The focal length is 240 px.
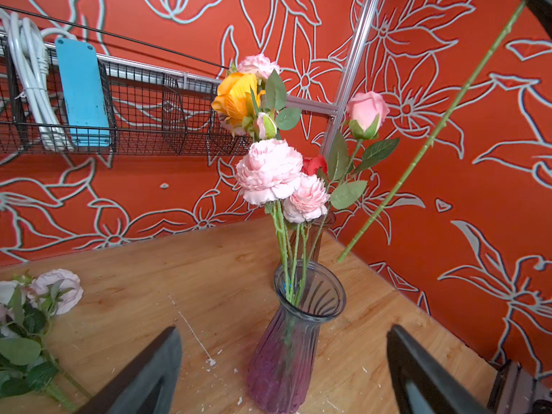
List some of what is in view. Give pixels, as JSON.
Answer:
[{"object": "purple glass vase", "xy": [290, 351]}]

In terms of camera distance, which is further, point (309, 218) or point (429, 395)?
point (309, 218)

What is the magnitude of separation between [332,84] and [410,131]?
303 mm

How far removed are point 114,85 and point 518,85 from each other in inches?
34.33

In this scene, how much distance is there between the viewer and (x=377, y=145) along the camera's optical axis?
351 millimetres

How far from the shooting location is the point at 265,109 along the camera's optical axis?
0.368m

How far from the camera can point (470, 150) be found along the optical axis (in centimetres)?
60.8

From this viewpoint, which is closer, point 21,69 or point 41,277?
point 21,69

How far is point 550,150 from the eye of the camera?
50.2 centimetres

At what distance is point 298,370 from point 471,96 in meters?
0.714

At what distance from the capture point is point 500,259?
587mm

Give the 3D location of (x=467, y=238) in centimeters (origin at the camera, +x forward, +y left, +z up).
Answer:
(63.6, -51.1, -7.9)

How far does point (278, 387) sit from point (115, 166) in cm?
53.6

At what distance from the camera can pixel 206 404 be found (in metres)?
0.382

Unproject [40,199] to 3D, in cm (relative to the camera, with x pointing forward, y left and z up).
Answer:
(50.3, 47.9, 1.4)

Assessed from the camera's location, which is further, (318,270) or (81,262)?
(81,262)

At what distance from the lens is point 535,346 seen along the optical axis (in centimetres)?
55.8

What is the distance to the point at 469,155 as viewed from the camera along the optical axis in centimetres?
61.1
